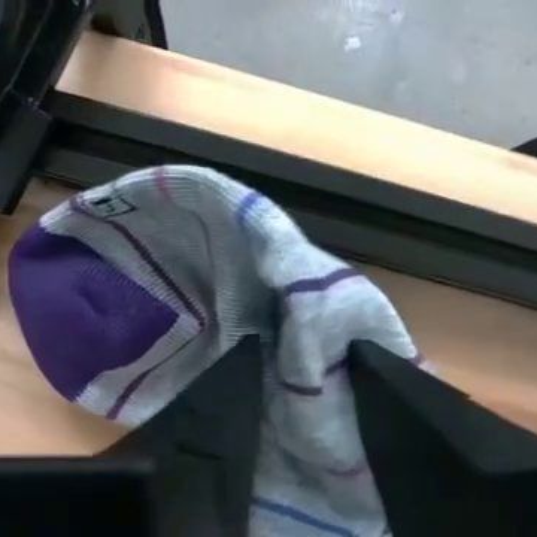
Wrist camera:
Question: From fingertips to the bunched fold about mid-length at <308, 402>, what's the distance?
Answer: 0.010 m

